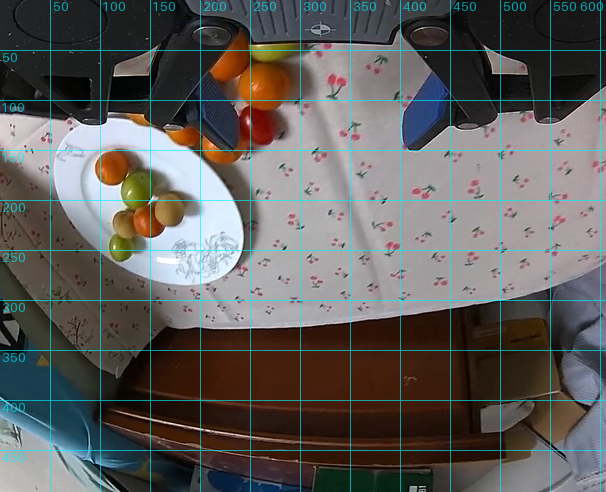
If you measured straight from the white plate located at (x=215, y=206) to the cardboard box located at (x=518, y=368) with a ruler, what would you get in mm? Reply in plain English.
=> Just about 454 millimetres.
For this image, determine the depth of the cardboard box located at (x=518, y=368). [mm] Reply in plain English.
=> It's about 444 millimetres away.
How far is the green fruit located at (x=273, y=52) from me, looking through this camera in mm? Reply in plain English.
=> About 197 millimetres.
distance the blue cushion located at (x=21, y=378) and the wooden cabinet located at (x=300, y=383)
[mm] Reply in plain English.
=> That's roughly 331 millimetres.
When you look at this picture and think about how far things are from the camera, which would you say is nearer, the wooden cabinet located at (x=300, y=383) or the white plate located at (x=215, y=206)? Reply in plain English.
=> The white plate is nearer the lens.
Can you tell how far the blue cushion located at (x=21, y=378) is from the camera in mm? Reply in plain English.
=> Its depth is about 314 millimetres.
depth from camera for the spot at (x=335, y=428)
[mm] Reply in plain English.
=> Close to 351 millimetres.
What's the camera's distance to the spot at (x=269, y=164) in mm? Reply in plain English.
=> Its depth is about 282 millimetres.
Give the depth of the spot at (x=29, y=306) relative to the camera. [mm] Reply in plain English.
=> The depth is 338 millimetres.
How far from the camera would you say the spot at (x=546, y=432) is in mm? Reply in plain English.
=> Close to 531 millimetres.
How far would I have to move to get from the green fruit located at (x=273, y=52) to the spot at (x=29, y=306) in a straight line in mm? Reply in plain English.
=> Estimated: 376 millimetres.
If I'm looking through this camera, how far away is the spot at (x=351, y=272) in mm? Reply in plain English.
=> The spot at (x=351, y=272) sits about 355 millimetres away.
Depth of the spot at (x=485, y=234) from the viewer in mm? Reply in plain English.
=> About 295 millimetres.
